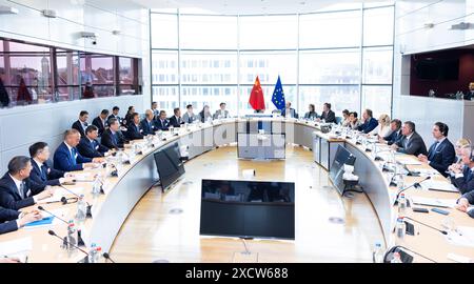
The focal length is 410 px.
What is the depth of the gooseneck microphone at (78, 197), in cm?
368.5
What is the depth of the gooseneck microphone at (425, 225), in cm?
326.1
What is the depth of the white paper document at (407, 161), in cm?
594.1
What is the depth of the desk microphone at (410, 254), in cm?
279.3
